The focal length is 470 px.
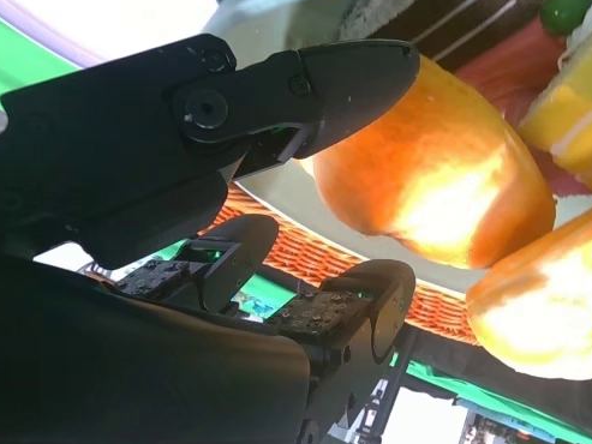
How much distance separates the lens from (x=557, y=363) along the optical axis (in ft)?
0.400

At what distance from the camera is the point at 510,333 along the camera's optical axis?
119mm

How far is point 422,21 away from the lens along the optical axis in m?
0.165

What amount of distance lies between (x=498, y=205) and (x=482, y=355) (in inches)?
32.44

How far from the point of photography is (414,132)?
117 millimetres

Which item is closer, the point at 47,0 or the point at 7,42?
the point at 47,0

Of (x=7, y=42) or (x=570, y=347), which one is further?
(x=7, y=42)

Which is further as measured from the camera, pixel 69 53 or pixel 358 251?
pixel 69 53

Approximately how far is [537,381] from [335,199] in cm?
86.9

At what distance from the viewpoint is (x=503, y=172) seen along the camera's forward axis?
0.119 m

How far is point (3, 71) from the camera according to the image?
44.2cm

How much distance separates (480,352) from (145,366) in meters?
0.900

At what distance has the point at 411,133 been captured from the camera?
117 millimetres

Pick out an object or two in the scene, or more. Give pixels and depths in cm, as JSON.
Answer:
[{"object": "oblong bread", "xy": [432, 181], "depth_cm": 11.8}]

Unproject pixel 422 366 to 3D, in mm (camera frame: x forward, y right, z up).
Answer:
(894, 247, -283)

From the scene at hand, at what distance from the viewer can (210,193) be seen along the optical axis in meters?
0.081

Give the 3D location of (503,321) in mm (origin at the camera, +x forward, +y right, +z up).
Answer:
(119, 54, -26)
